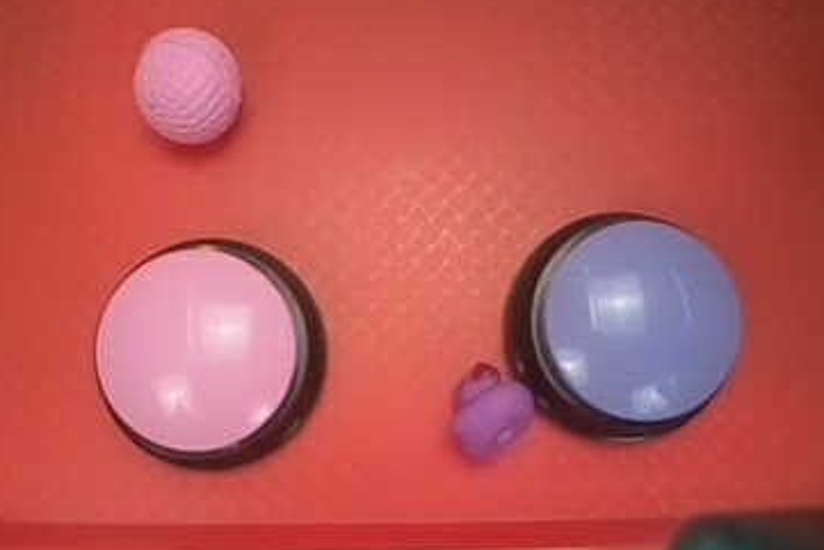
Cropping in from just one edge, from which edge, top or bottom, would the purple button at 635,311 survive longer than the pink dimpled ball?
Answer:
top
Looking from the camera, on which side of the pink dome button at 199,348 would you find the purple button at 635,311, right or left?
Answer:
right
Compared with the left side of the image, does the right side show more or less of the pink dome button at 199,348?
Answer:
less
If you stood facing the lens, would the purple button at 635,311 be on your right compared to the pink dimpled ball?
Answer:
no
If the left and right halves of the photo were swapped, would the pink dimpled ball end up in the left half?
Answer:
no
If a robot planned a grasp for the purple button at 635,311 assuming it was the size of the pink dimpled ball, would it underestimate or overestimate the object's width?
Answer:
underestimate
